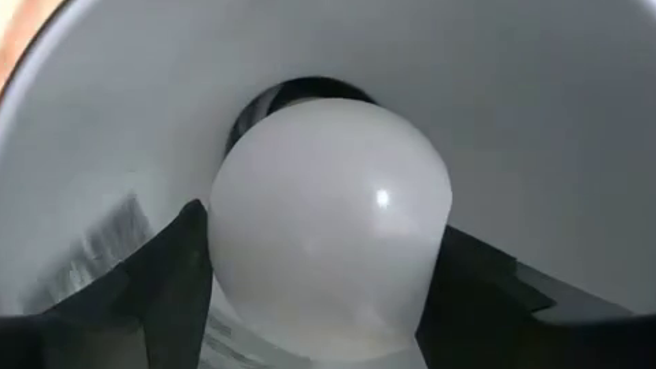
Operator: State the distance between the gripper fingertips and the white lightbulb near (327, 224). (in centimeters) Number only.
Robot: 2.8
